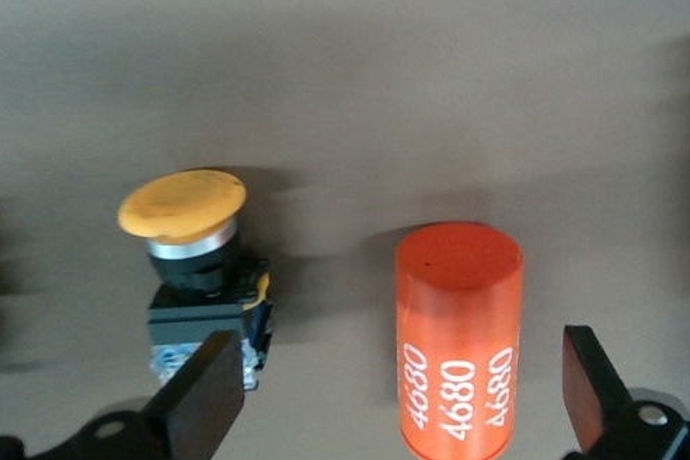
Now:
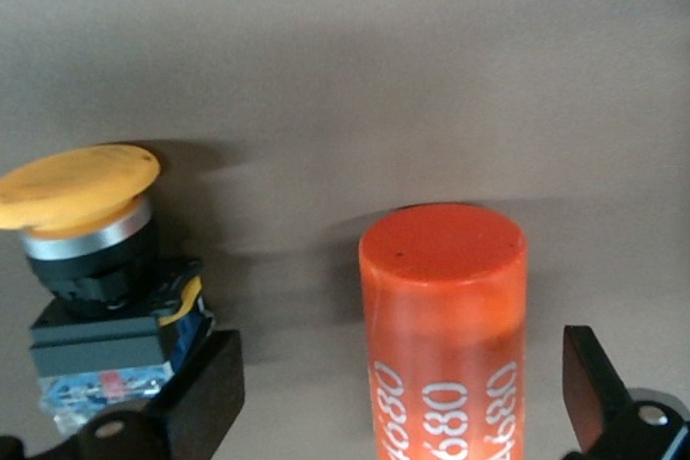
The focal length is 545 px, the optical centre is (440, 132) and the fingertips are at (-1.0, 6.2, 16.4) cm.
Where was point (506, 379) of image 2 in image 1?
[504, 360]
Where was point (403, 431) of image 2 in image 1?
[424, 397]
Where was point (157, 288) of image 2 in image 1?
[238, 281]
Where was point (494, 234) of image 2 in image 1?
[499, 250]
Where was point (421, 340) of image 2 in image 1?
[441, 328]
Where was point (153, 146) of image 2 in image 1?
[237, 171]
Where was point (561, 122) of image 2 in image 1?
[554, 162]
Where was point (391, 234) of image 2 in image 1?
[421, 248]
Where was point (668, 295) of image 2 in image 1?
[635, 300]
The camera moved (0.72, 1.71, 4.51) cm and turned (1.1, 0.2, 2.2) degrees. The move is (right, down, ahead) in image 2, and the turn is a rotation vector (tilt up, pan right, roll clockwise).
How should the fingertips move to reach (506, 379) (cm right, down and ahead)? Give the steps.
Same point in image 1: (504, 360)
Lens distortion: small
With the camera's turn undone = (504, 360) rotated by (-1.1, -0.2, -2.2) degrees = (512, 370)
Parallax in y = 370 - 379 = -9 px, too small to triangulate
Depth: about 14.5 cm
Right of the camera = (x - centre x) * depth / focal length = (506 - 440) * 14.5 / 545 = 1.8 cm
Down from the camera = (y - centre y) * depth / focal length = (379 - 132) * 14.5 / 545 = 6.6 cm
From the fingertips = (right, down, depth) - fingertips = (1.8, 6.6, 14.5) - (-1.0, 6.2, 16.4) = (2.8, 0.4, -1.9) cm
Is that point where the fingertips would close? maybe
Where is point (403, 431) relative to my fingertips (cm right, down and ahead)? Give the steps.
Same point in image 1: (424, 397)
Lens distortion: small
With the camera's turn undone = (424, 397) rotated by (-1.1, -0.2, -2.2) degrees = (432, 411)
Parallax in x = 432 - 403 = 29 px
Pixels from centre = 432 - 440 = -8 px
Depth = (focal length * move right - pixels from centre * move ahead) / parallax = (545 * 0.72 - (-8) * 4.51) / 29 = (392.4 - (-36.08)) / 29 = 428.48 / 29 = 14.8 cm
Right of the camera = (x - centre x) * depth / focal length = (403 - 440) * 14.8 / 545 = -1.0 cm
Down from the camera = (y - centre y) * depth / focal length = (431 - 132) * 14.8 / 545 = 8.1 cm
From the fingertips = (right, down, depth) - fingertips = (-1.0, 8.1, 14.8) - (-1.0, 6.2, 16.4) = (0.0, 1.9, -1.6) cm
Is that point where the fingertips would close? no
